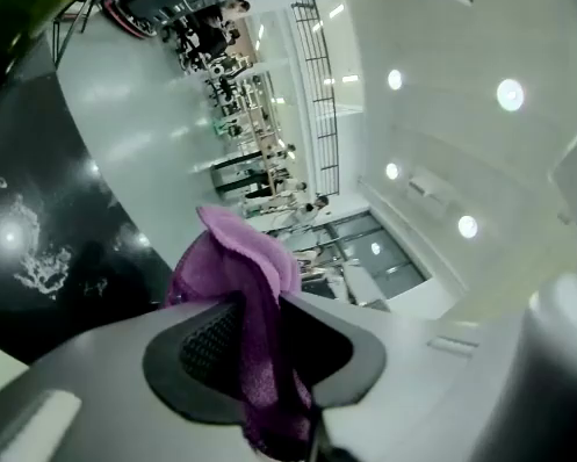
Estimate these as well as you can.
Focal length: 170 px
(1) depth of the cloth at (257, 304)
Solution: 4.1 inches
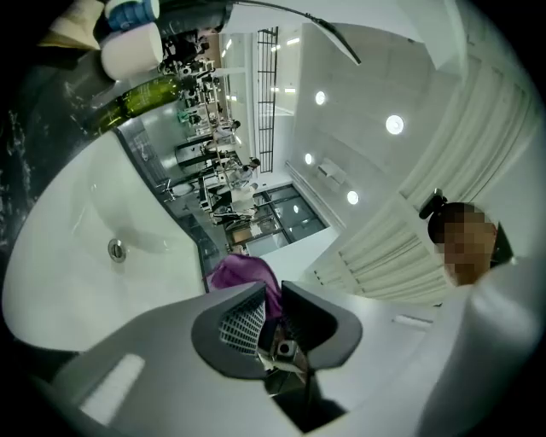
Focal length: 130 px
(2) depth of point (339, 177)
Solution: 190.8 inches
